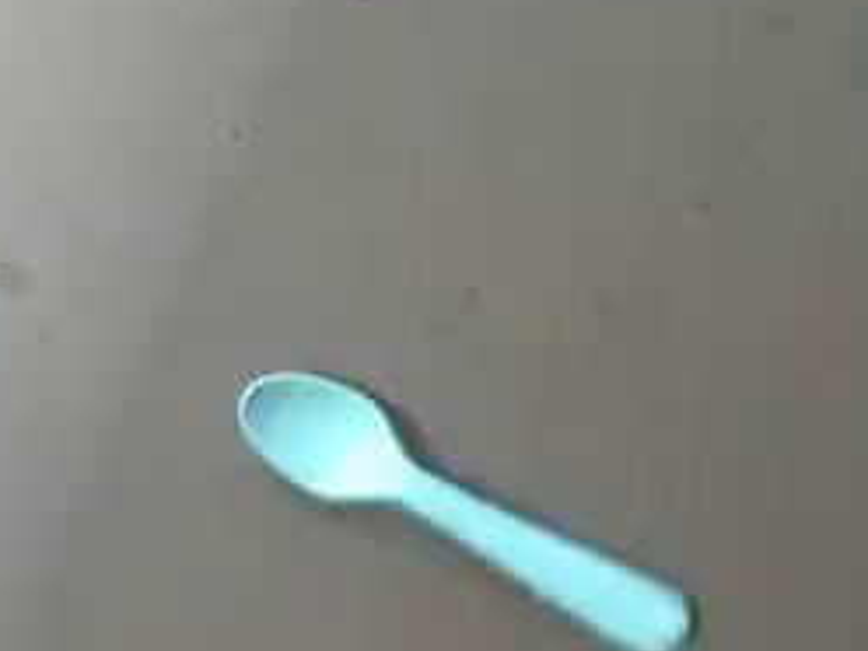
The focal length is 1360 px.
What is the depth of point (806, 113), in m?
0.38
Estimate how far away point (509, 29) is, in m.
0.38
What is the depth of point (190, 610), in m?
0.42
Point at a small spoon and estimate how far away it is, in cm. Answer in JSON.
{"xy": [463, 512], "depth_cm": 40.6}
